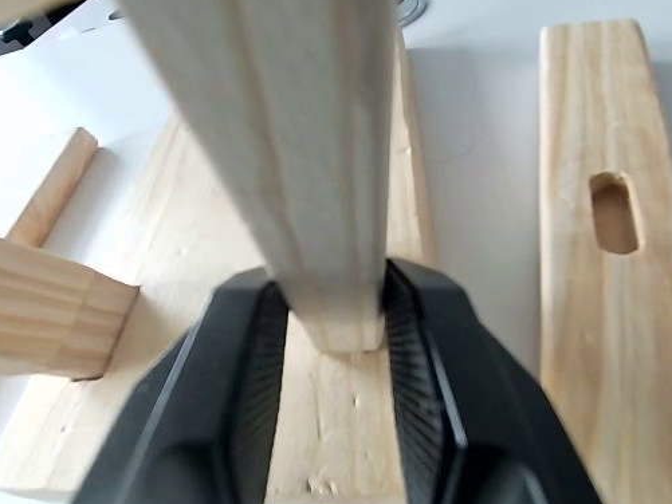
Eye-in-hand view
> How far back from the lens is the slanted leg at (266, 79)?
1) 2.6 cm
2) 4.9 cm
2)
> What's the depth to the seat board at (331, 418)?
1) 3.9 cm
2) 6.6 cm
3) 2.3 cm
4) 11.0 cm
4)
> From where this photo was taken, how far away is point (620, 126)?
1) 14.9 cm
2) 25.1 cm
1)
> How far does point (32, 416) lie from the point of view of this shot?
1) 6.6 cm
2) 14.3 cm
3) 30.6 cm
2)
> Report the depth value at point (26, 471).
1) 2.2 cm
2) 13.0 cm
3) 7.2 cm
4) 4.0 cm
2)
